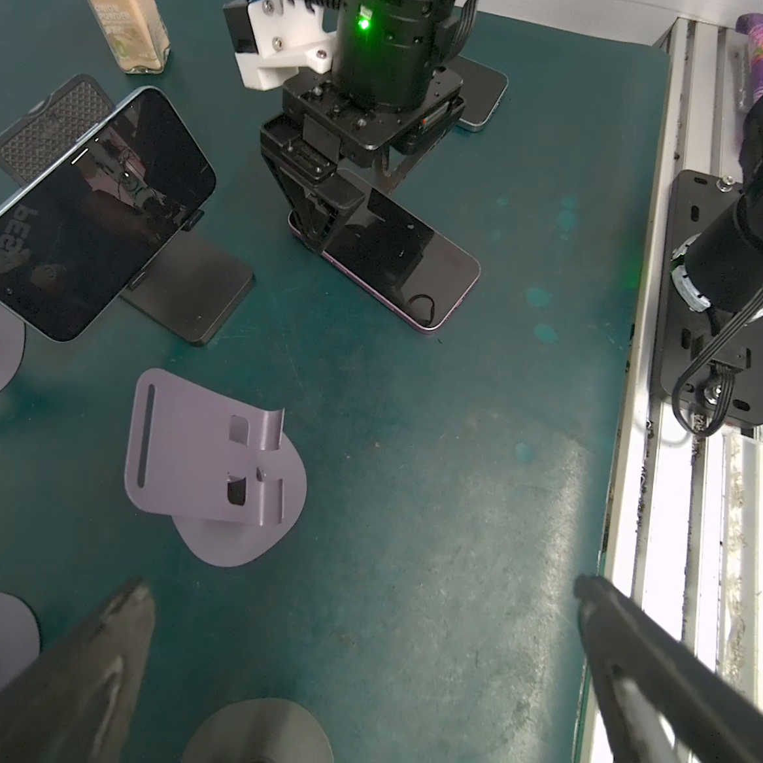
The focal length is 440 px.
Q1. Compute the lateral displacement of the empty purple phone stand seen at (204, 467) from the center of the fingertips.
A1. left: 2.8 in

Q2. How deep is the empty purple phone stand relative to the fingertips, in the gripper's pointing direction?
A2. about 3.9 in

